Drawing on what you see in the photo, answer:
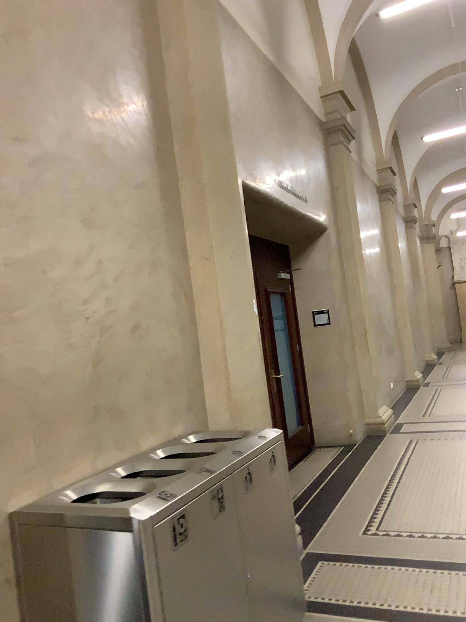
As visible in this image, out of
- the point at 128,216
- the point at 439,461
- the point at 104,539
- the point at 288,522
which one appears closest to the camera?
the point at 104,539

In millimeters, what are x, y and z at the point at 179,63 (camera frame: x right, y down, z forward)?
(-341, -1541, 3242)

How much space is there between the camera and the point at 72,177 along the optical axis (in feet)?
7.66

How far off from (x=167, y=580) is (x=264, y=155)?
3.91m

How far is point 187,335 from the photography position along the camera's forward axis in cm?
305

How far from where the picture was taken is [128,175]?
2740 mm

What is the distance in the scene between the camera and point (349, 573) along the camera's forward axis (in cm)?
307

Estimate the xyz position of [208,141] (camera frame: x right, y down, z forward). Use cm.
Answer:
(-16, -105, 322)

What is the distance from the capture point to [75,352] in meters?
2.20

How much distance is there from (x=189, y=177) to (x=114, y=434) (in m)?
1.60

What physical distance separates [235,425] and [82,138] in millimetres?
1789

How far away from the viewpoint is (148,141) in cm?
296

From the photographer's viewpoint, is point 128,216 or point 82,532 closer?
point 82,532

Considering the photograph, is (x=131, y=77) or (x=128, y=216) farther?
(x=131, y=77)

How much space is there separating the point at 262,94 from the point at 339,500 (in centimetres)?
370

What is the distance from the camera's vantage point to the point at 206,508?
1.86 m

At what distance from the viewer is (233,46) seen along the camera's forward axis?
446 centimetres

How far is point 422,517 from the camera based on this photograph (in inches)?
148

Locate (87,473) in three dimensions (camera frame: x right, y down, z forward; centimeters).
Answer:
(-61, 69, 215)

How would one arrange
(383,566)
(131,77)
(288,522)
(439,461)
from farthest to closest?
(439,461) > (383,566) > (131,77) > (288,522)

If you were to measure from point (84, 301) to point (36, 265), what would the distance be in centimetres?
30

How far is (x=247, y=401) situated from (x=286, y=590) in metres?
1.11
